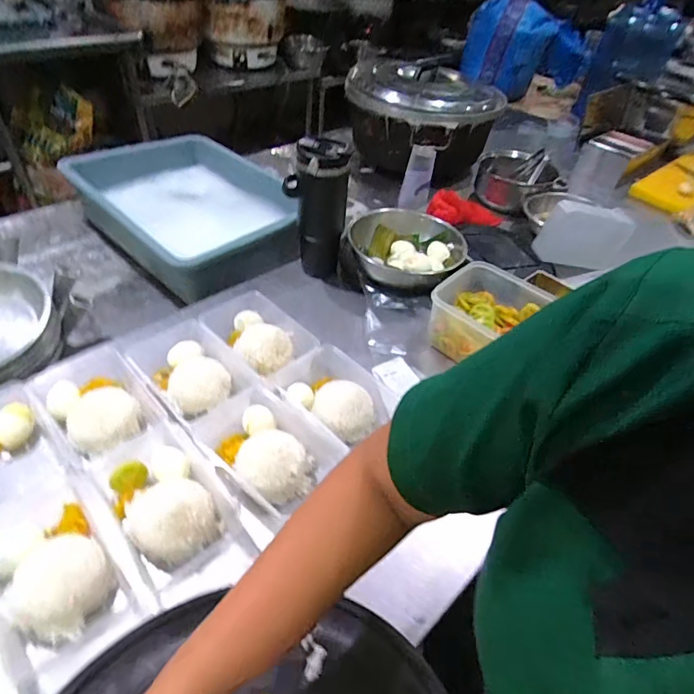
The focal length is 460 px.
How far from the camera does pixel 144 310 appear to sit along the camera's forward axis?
0.90m

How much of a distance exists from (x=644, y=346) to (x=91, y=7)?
101.38 inches

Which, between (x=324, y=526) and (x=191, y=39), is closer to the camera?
(x=324, y=526)

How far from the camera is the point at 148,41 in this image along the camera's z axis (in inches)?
86.35

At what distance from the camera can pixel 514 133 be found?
6.227 ft

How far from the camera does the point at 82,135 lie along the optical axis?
1997 mm

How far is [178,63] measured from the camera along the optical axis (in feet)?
7.65

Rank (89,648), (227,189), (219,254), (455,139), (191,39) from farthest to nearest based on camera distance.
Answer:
(191,39), (455,139), (227,189), (219,254), (89,648)

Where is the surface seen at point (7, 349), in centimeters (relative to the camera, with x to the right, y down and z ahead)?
(-52.6, 0.4, 71.0)

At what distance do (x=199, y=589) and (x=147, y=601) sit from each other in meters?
0.05

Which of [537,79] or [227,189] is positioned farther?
[537,79]

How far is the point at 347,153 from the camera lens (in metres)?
0.74

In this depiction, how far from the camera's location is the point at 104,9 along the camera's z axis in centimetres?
197.9

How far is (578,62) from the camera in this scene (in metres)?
1.92

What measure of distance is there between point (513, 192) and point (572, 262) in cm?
24.0

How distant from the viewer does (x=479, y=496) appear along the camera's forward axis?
0.30 meters

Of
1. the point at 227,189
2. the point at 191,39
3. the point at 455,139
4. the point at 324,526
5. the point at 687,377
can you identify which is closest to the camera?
the point at 687,377

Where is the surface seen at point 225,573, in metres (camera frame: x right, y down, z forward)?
(-0.131, 0.244, 0.494)

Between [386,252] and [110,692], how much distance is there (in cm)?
79.3

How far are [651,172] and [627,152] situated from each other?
0.10 m

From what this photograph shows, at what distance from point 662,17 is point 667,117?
476 mm

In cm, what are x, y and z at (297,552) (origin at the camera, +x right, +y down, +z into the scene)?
(-3.6, 14.8, 32.9)

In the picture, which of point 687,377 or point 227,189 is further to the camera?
point 227,189
